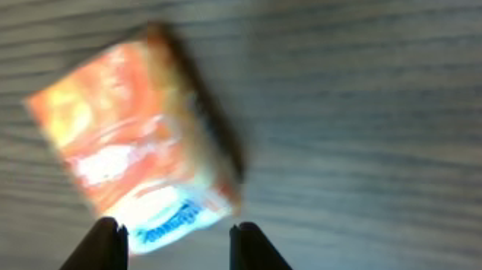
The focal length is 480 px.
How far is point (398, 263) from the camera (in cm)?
18.5
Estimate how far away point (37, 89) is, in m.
0.204
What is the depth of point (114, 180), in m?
0.169
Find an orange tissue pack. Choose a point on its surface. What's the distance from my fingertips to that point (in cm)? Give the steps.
Where the fingertips would meet: at (189, 245), depth ~ 9.5 cm
Orange tissue pack: at (121, 114), depth ~ 16.2 cm
Forward = object depth - fingertip depth = 16.2 - 9.5 = 6.7 cm
Right of the fingertips ~ -2.3 cm
Down from the fingertips ~ -2.0 cm
Total distance = sqrt(forward**2 + right**2 + down**2) = sqrt(6.7**2 + (-2.3)**2 + (-2.0)**2) = 7.4 cm
